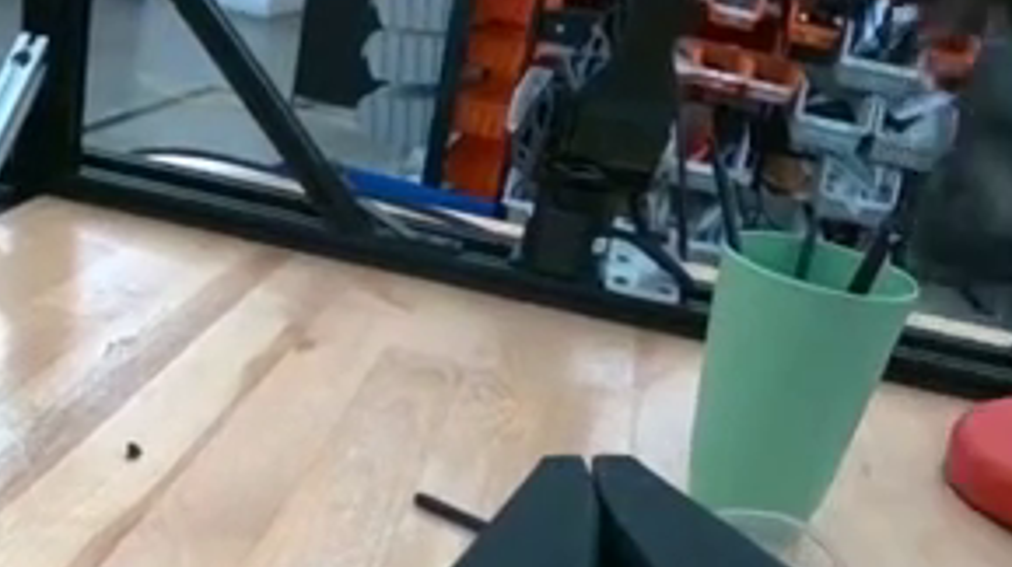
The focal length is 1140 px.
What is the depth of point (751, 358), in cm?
48.9
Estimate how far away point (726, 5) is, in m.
2.25
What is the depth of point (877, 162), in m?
2.14
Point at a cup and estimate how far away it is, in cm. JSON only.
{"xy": [800, 341], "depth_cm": 47.5}
